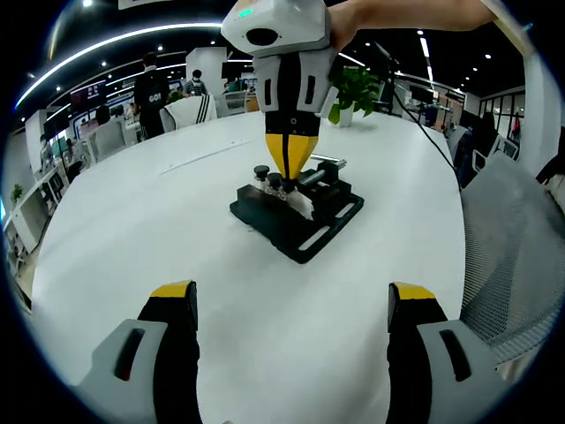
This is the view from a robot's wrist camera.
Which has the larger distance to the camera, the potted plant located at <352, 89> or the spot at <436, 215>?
potted plant located at <352, 89>
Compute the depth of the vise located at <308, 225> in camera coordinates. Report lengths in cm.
21.0
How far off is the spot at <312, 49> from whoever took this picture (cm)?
11.4
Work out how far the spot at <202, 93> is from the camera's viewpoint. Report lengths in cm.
334.3
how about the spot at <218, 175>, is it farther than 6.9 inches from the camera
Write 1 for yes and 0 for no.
1
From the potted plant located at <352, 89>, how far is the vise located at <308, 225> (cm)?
70.0
